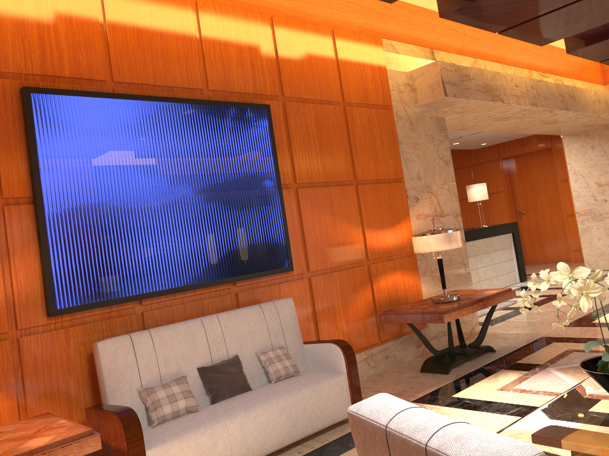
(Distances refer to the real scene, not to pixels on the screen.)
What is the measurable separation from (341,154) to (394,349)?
2.03 m

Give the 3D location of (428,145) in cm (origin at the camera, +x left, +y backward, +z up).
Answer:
(-145, -657, 96)

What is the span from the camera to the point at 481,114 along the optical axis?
767 cm

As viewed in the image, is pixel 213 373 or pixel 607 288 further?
pixel 213 373

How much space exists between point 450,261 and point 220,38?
143 inches

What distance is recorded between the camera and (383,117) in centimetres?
600

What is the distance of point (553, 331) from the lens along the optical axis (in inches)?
243

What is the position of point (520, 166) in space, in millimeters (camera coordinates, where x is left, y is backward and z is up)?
(-5310, -13803, 1522)

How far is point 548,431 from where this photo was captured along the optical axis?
222 centimetres

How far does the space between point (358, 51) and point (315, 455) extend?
398 centimetres

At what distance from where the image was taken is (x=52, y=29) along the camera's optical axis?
3.75 m

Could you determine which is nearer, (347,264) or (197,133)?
(197,133)

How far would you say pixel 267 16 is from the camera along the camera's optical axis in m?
5.06

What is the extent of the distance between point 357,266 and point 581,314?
3.26 m

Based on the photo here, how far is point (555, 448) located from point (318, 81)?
4072 mm

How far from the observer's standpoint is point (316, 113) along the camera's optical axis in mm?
5326

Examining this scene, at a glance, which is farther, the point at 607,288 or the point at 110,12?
the point at 110,12

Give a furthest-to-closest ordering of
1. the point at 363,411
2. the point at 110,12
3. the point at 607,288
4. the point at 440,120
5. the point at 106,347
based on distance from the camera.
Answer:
1. the point at 440,120
2. the point at 110,12
3. the point at 106,347
4. the point at 607,288
5. the point at 363,411

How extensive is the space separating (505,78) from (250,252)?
463 cm

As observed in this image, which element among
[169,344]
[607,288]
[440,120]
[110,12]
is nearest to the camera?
[607,288]

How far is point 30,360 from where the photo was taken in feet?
11.3

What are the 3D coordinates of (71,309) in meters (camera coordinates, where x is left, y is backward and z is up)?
(1.46, -3.59, -0.51)

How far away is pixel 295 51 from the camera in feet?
17.2
